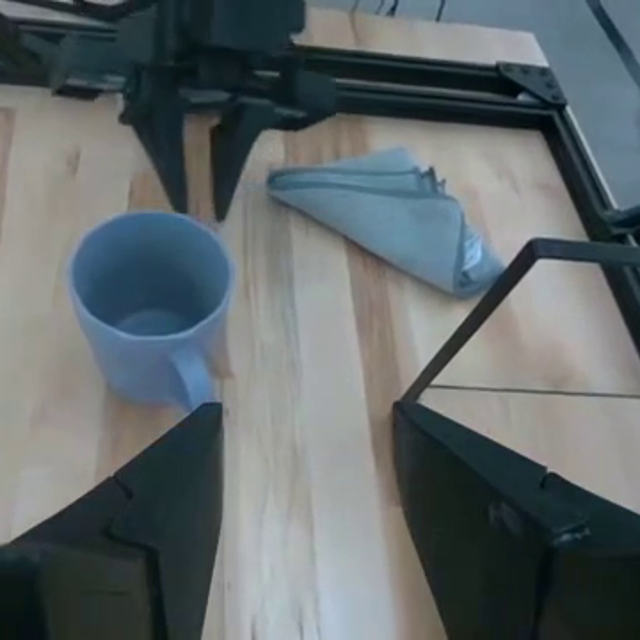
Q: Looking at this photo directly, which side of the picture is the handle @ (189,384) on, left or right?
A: Left.
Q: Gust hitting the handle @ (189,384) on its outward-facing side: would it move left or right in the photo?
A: Right.
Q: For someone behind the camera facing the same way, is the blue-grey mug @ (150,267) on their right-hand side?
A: No.
